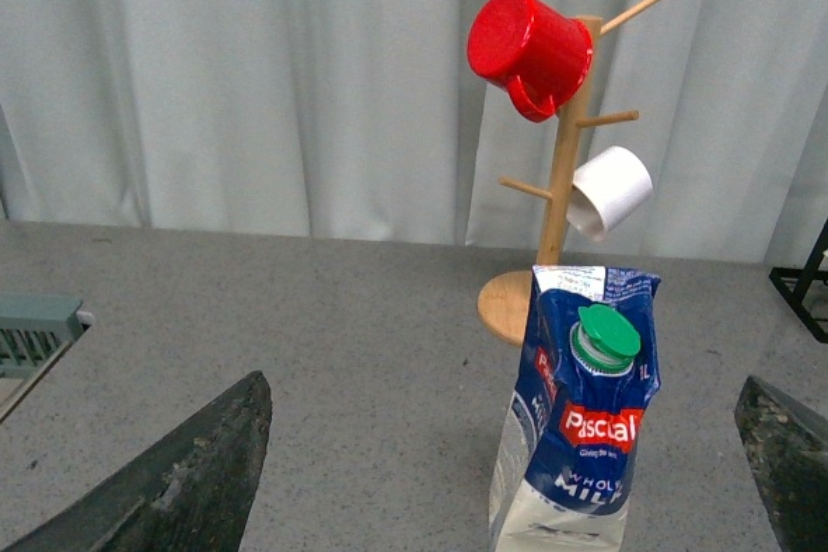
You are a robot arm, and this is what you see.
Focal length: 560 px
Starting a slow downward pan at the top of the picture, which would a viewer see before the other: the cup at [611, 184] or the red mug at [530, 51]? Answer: The red mug.
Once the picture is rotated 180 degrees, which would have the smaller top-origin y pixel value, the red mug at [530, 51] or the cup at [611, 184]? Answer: The cup.
